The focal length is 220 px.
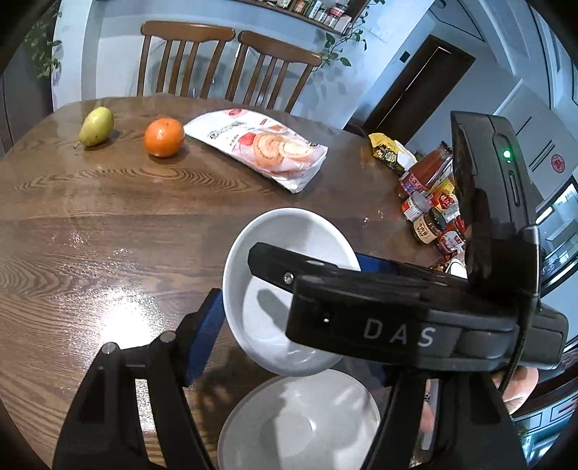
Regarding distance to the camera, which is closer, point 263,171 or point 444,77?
point 263,171

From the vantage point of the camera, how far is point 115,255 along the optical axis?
0.17 metres

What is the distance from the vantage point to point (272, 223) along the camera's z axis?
157 mm

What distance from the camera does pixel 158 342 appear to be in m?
0.08

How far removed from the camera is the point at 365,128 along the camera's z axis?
3200 millimetres

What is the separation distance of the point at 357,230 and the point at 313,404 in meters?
0.27

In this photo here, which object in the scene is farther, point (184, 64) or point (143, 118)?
point (184, 64)

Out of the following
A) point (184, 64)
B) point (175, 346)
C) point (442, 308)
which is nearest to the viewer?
point (442, 308)

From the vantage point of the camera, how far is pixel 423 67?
213.4 cm

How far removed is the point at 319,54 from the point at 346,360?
1.34 meters

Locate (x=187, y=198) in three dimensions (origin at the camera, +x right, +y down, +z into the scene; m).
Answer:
(-0.127, -0.046, 0.250)

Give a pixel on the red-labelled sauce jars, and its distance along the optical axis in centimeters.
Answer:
[414, 208], 42.6 centimeters

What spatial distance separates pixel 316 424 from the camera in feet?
0.52

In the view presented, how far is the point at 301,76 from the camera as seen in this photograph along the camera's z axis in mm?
924

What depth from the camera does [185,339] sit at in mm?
80

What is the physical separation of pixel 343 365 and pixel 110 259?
275 millimetres

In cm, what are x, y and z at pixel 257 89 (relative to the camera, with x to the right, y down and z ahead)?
(-16.9, -74.5, 94.1)

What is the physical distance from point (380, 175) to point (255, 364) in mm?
506
